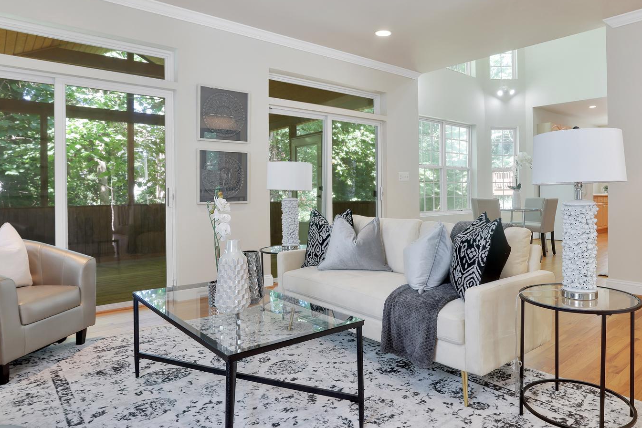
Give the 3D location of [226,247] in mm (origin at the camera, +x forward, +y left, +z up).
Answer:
(2274, 440, -154)

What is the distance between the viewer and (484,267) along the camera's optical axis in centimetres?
229

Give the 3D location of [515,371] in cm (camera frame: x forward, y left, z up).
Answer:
(230, -102, -82)

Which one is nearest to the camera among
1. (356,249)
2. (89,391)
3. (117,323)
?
(89,391)

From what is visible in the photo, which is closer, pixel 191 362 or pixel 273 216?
pixel 191 362

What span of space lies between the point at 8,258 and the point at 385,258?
235cm

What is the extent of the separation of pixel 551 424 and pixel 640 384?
0.78m

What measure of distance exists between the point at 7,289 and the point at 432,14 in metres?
3.76

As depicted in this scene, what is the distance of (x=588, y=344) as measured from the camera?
2.89 metres

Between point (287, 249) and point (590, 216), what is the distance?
2.52 metres

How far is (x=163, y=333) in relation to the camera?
343 cm

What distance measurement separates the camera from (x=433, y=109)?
7.26 meters

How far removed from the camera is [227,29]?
4.50 m

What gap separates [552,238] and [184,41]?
5.75 m

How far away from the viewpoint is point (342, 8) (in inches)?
159

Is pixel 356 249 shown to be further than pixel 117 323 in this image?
No

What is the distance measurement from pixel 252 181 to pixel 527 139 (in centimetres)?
566

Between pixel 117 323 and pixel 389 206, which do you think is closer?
pixel 117 323

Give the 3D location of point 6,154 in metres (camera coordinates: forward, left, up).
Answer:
(3.71, 2.30, 0.46)

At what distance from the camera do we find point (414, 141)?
20.4 ft

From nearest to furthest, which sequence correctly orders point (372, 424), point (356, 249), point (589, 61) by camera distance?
point (372, 424)
point (356, 249)
point (589, 61)

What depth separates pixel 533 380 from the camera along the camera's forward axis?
2.37 m

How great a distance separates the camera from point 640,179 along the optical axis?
12.5 ft
